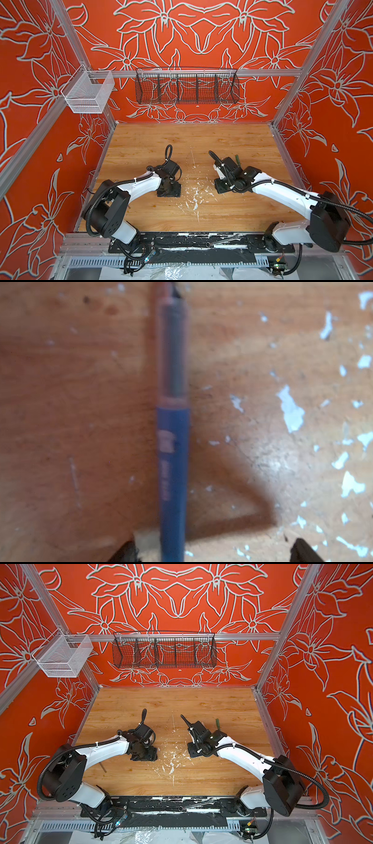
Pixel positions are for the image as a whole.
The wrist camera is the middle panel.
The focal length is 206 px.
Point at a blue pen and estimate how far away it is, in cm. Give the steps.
Pixel: (173, 463)
Edge pixels: (157, 422), (189, 422)
Apparent size = 189 - 157 = 32 px
True size ≈ 1.2 cm
Depth = focal length · true size / apparent size = 206 · 1.2 / 32 = 7.7 cm
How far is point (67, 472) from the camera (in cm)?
7.9
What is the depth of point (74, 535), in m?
0.088
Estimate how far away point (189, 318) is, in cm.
7.1
